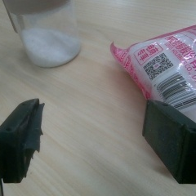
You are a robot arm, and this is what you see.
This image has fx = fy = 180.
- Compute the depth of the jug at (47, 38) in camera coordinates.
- 8.1 inches
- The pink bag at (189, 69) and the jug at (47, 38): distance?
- 6.0 inches
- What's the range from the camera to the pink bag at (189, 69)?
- 5.6 inches
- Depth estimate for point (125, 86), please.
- 8.2 inches
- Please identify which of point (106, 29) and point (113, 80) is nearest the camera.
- point (113, 80)
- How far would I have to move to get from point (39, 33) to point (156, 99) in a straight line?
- 5.7 inches
